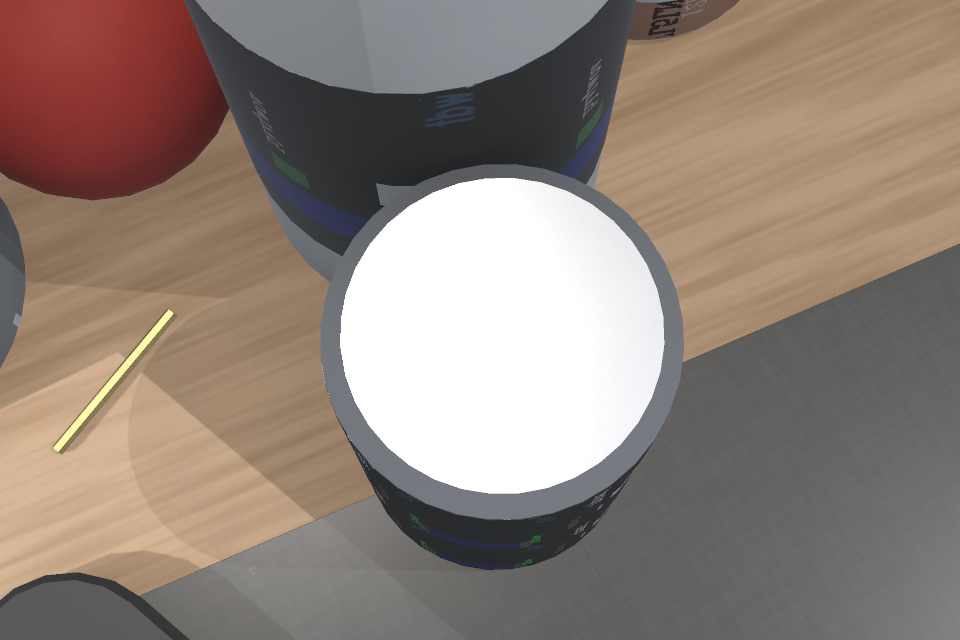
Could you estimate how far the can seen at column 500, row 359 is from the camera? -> Approx. 11.3 inches.
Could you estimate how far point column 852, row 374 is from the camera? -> Approx. 16.2 inches.
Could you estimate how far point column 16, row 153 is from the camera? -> Approx. 14.7 inches.
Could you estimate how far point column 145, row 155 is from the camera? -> Approx. 14.9 inches.
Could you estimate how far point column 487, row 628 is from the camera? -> Approx. 15.7 inches.
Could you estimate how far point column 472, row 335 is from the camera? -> Approx. 11.4 inches.
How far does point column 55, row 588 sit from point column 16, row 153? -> Approx. 4.1 inches.
